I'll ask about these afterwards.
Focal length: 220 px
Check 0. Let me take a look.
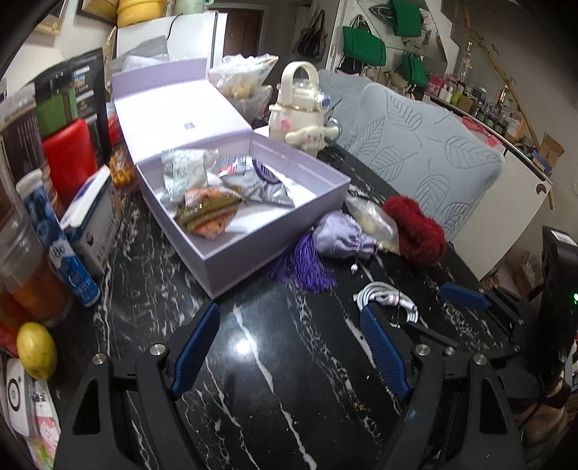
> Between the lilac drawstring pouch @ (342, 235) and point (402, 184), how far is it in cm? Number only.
36.5
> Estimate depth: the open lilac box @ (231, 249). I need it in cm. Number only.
18.3
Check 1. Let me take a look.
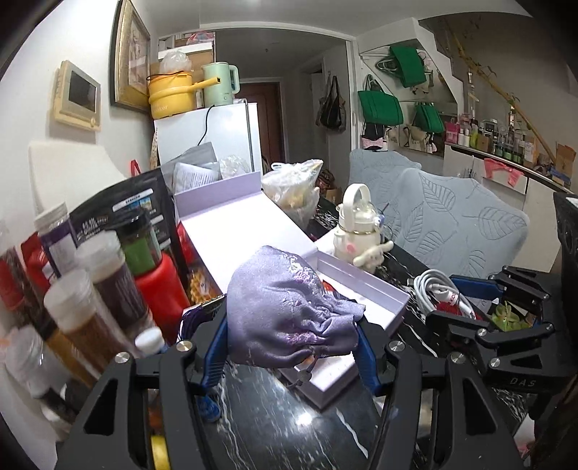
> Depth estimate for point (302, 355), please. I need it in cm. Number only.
8.1
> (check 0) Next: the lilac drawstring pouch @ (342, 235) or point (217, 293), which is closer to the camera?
point (217, 293)
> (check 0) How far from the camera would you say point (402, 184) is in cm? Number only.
49.3
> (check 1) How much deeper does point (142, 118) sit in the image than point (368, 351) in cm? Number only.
72.3
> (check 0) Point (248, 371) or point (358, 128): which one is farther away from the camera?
point (358, 128)
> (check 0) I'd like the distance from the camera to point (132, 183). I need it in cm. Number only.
28.9
